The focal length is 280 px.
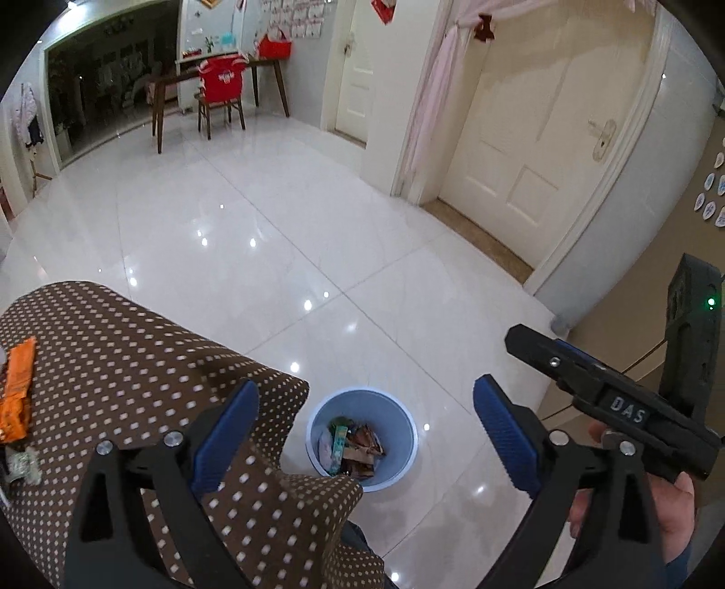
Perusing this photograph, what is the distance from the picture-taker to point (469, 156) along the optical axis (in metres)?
1.456

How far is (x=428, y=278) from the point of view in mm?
1274

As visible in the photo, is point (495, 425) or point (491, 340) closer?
point (495, 425)

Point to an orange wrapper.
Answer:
(17, 389)

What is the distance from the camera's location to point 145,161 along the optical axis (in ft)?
5.483

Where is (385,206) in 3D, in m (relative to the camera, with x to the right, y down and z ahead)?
(0.124, -0.567, 1.587)

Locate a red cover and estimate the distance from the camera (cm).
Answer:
(222, 91), 169.6 cm

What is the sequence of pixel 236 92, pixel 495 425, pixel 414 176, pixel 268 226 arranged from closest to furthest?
pixel 495 425, pixel 268 226, pixel 414 176, pixel 236 92

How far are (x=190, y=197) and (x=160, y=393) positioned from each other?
5.651 ft

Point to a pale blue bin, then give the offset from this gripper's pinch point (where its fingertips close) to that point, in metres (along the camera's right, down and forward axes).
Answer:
(398, 473), offset (0.075, 0.351, 0.412)

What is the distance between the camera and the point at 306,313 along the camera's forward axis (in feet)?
3.421

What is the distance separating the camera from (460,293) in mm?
1257

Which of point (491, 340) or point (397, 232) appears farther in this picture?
point (397, 232)

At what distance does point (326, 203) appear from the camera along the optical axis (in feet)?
4.953

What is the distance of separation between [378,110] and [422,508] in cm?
189.5

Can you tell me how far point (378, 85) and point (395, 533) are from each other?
203.6cm

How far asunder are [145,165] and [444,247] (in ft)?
8.179

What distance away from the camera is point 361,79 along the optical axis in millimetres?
1814

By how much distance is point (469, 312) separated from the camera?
3.915 ft

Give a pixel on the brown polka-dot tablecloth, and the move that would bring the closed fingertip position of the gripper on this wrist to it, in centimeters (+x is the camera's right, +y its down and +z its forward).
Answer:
[135, 354], offset (-16.0, 0.1, 1.3)

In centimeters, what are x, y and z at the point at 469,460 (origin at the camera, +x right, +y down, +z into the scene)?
(35.2, 53.4, 78.8)
